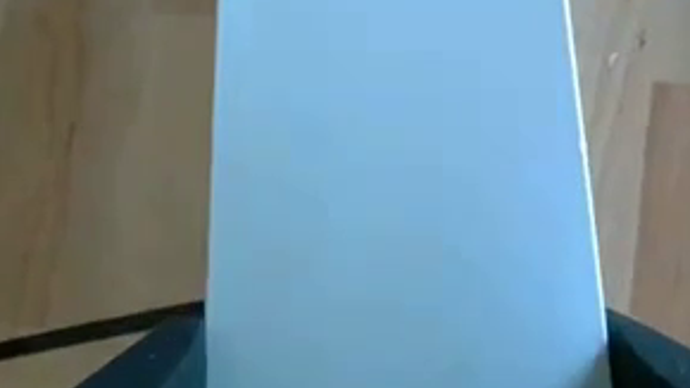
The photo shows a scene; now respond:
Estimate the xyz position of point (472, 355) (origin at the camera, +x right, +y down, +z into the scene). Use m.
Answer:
(0.014, 0.018, 0.087)

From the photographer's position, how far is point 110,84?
20.7 cm

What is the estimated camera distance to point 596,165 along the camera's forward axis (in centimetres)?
19.2

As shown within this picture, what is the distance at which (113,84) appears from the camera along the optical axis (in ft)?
0.679

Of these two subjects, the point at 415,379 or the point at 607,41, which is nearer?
the point at 415,379

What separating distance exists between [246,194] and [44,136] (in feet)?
0.438

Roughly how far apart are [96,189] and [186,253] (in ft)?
0.101

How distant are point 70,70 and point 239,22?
121mm

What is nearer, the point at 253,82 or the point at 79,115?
the point at 253,82

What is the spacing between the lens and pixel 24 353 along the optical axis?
20.5 cm

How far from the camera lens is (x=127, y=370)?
81 millimetres

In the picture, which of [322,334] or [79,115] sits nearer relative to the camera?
[322,334]

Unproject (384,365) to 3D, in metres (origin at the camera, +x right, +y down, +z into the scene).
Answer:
(0.004, 0.019, 0.087)

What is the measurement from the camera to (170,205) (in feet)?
0.666

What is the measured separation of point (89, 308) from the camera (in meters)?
0.204

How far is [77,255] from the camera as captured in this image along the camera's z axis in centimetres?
20.5

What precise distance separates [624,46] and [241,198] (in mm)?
133

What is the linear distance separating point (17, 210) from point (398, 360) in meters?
0.154

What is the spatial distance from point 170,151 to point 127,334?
0.050 m

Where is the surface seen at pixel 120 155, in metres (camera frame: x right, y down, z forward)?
(-0.060, -0.010, 0.205)

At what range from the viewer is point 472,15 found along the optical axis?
102 mm
